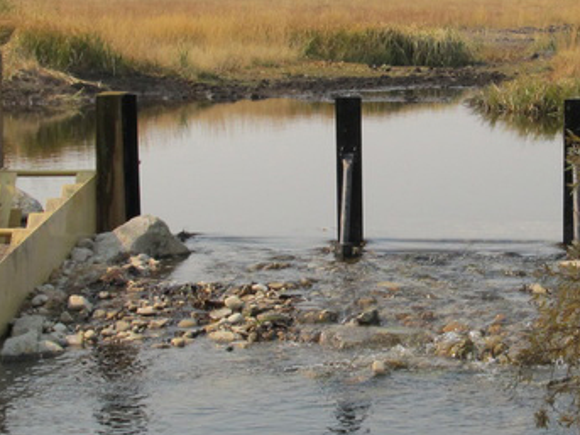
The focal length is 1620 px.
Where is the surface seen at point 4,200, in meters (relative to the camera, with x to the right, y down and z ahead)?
(-2.56, -0.16, 14.92)

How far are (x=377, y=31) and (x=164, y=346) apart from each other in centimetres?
2512

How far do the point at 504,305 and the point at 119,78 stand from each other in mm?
19701

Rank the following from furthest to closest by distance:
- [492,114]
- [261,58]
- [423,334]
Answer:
1. [261,58]
2. [492,114]
3. [423,334]

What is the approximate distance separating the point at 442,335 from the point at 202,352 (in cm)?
171

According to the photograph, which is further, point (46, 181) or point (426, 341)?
point (46, 181)

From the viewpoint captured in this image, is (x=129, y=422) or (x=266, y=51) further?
(x=266, y=51)

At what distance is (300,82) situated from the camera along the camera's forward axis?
106ft

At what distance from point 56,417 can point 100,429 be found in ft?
1.28

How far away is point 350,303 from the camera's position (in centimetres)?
1273

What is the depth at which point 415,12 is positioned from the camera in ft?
141

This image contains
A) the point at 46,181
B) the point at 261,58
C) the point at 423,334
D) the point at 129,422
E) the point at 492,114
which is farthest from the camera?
the point at 261,58

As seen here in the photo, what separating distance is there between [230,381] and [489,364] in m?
1.75

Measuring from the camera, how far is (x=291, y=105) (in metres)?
29.5

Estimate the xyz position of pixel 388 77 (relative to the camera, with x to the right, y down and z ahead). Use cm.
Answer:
(205, -294, 3383)

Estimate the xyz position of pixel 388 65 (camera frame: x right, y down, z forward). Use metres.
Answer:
(2.13, -3.31, 35.13)

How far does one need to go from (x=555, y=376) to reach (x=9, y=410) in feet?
11.1

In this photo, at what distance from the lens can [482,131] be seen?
25403 mm

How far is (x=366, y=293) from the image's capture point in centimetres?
1311

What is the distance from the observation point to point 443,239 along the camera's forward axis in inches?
615

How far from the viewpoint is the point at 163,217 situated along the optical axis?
692 inches

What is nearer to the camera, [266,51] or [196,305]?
[196,305]

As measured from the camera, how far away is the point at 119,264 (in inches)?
563
